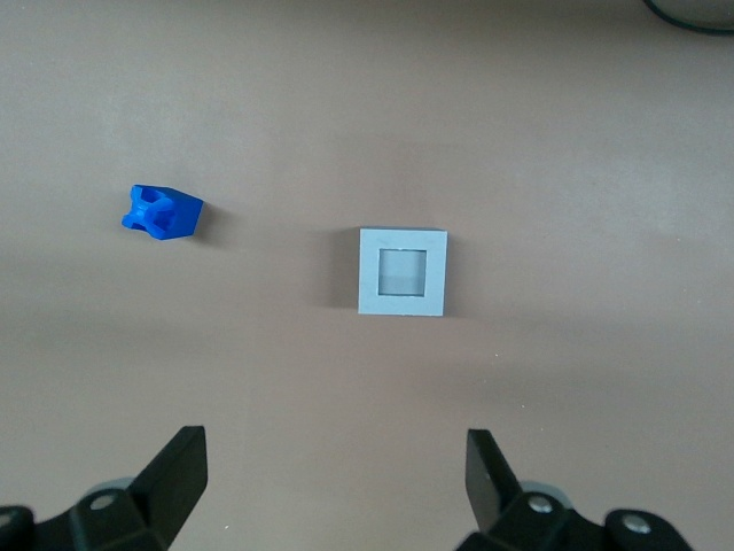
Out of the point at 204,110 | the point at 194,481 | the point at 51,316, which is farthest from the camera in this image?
the point at 51,316

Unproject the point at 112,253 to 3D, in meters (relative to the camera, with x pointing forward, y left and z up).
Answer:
(0.539, 0.319, 0.028)

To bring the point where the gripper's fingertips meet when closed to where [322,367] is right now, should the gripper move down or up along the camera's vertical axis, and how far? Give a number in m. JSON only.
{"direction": "down", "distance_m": 0.063}

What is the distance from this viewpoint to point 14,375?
56.1 centimetres

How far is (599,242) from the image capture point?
0.541 meters

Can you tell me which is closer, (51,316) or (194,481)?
(194,481)

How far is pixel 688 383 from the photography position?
568mm

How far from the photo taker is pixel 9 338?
21.78 inches

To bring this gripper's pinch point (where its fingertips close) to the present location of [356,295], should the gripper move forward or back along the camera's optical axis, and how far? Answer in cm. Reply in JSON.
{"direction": "forward", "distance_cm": 39.4}

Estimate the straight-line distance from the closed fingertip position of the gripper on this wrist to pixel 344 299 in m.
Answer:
0.396

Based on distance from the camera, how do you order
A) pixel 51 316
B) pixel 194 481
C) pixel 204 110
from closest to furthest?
pixel 194 481 < pixel 204 110 < pixel 51 316

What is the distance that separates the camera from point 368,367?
0.564 m

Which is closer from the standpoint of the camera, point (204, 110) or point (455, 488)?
point (204, 110)

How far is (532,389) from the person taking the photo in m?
0.569

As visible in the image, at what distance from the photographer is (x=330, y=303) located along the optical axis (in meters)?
0.551

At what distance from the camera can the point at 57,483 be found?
583 millimetres

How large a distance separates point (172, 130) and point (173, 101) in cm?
3.3

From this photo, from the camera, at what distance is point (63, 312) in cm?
54.9

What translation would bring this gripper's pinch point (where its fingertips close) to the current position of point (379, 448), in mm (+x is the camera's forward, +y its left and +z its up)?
(425, -19, -173)

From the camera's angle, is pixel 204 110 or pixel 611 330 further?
pixel 611 330

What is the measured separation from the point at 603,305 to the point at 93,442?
2.241ft

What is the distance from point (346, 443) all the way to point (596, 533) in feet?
1.694

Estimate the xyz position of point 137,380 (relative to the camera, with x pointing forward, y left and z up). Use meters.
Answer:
(0.564, 0.302, -0.134)

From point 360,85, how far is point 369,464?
476 millimetres

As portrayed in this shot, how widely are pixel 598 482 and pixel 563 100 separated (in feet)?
1.629

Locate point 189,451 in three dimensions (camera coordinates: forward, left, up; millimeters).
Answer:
(124, 52, -50)

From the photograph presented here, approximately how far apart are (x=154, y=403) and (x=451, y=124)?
0.511 m
